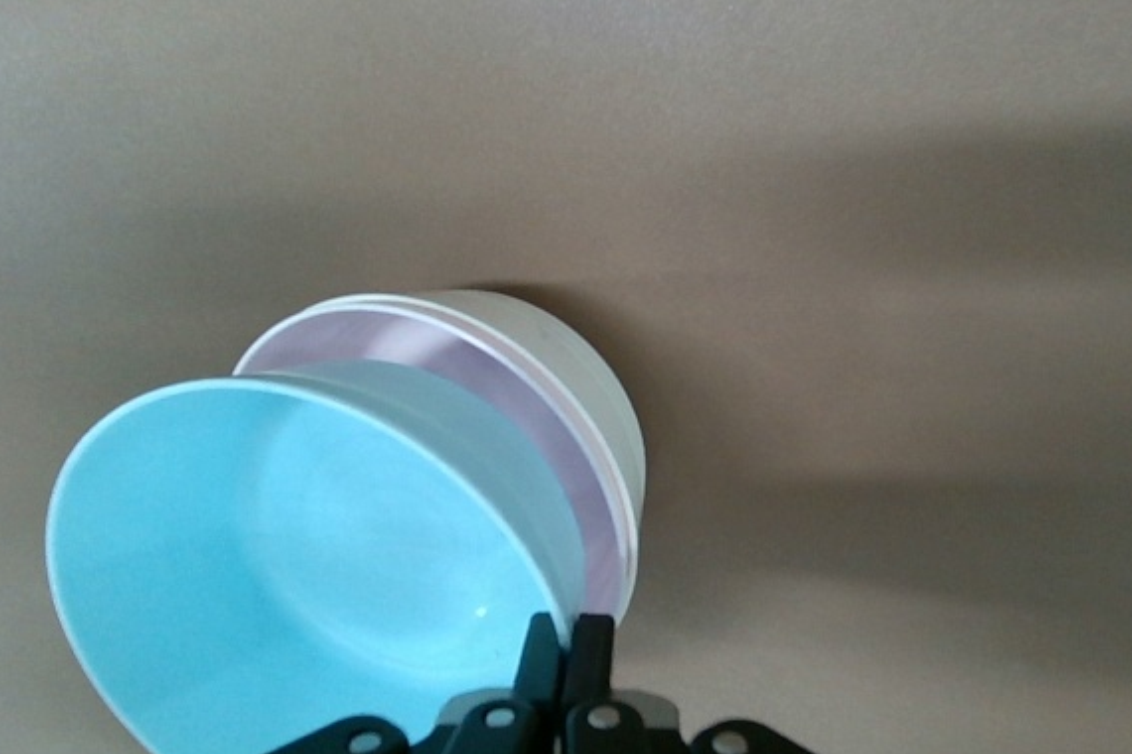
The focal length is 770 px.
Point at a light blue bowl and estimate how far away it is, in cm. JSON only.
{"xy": [288, 552], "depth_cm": 19.6}
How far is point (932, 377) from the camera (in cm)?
19.5
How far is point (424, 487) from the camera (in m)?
0.191
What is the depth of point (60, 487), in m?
0.151
